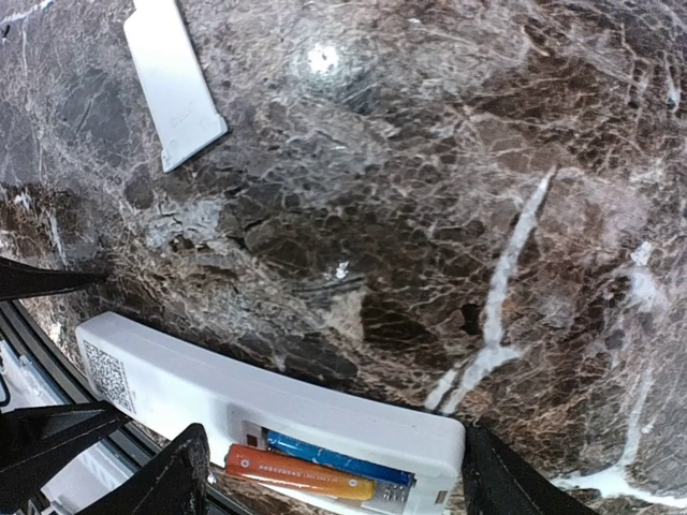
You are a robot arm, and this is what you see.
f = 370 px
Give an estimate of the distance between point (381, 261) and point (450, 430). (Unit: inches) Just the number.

1.9

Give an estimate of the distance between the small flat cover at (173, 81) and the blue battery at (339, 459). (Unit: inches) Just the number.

4.8

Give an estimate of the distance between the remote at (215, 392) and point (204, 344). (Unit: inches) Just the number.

1.1

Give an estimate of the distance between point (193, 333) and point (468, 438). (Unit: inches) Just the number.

3.8

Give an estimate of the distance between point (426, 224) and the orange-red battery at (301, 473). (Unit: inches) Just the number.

2.9

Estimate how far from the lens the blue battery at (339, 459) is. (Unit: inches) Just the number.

3.5

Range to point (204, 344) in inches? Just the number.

4.8

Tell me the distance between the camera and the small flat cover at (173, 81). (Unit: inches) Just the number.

3.9

